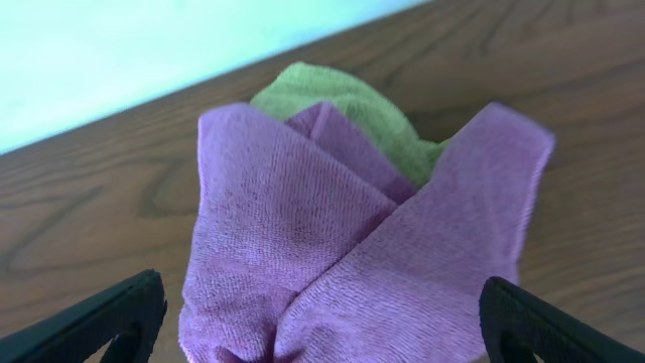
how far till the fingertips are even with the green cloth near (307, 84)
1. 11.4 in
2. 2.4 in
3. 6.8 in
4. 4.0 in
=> 3. 6.8 in
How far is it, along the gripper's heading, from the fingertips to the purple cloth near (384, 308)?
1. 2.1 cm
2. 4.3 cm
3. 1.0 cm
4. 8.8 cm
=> 2. 4.3 cm
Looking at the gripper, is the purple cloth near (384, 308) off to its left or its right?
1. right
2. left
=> 1. right
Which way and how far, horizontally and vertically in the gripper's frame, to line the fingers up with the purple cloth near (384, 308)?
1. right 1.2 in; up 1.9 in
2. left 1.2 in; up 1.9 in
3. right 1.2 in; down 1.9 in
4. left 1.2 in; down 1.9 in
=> 3. right 1.2 in; down 1.9 in
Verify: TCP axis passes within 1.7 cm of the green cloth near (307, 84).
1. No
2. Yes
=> 1. No
